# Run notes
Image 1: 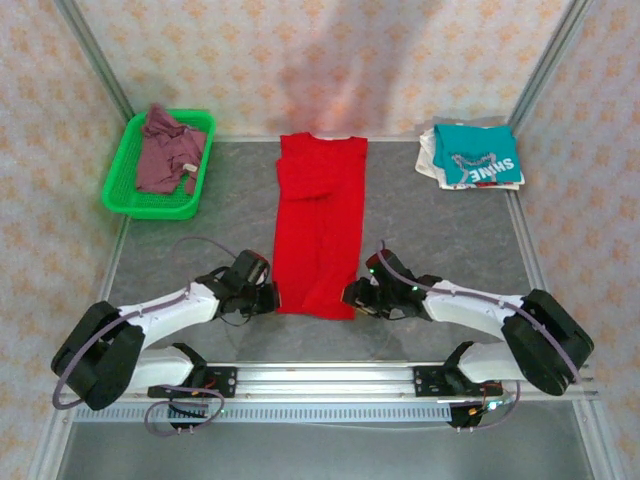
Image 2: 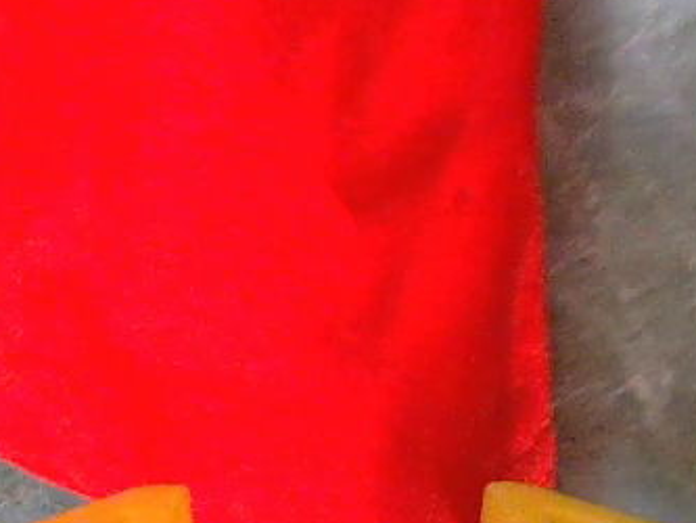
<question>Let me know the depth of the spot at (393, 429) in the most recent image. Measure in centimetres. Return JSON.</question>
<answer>{"result_cm": 10.9}</answer>
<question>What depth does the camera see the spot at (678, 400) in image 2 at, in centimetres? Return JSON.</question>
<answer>{"result_cm": 9.2}</answer>
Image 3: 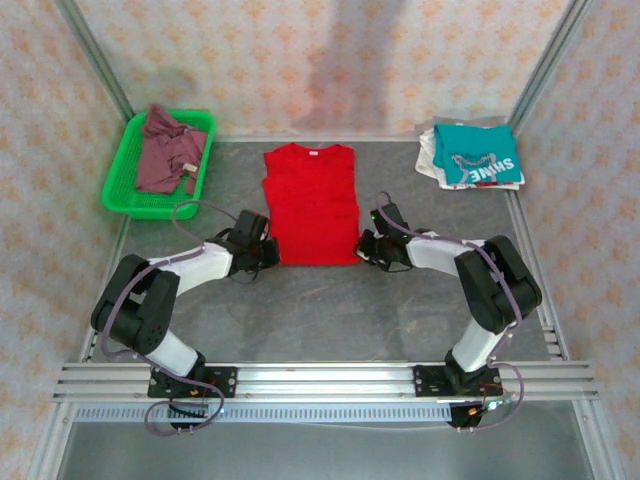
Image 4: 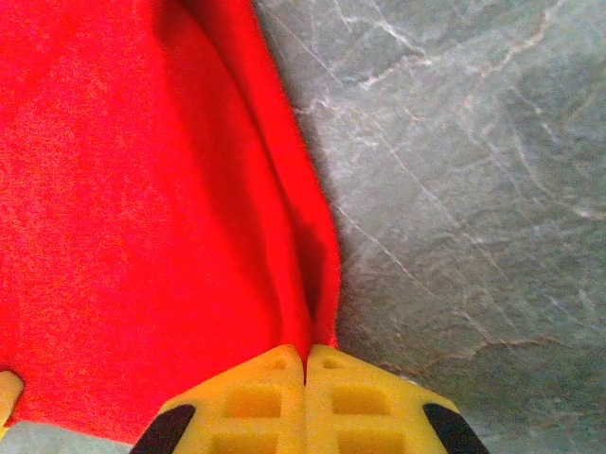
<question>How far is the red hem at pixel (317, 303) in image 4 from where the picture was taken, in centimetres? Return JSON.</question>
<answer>{"result_cm": 9.4}</answer>
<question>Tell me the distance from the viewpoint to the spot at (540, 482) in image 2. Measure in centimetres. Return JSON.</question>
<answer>{"result_cm": 10.3}</answer>
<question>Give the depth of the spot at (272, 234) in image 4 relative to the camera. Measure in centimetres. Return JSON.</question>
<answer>{"result_cm": 9.8}</answer>
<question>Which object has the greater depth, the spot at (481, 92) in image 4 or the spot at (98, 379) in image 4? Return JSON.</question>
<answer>{"result": "spot at (98, 379) in image 4"}</answer>
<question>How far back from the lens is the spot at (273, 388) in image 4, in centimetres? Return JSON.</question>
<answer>{"result_cm": 7.0}</answer>
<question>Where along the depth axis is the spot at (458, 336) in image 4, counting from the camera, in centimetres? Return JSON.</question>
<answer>{"result_cm": 8.2}</answer>
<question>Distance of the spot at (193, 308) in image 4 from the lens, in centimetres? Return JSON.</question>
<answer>{"result_cm": 11.7}</answer>
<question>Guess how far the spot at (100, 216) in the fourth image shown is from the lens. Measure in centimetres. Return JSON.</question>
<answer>{"result_cm": 13.7}</answer>
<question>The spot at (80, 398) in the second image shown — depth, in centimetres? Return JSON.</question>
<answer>{"result_cm": 14.5}</answer>
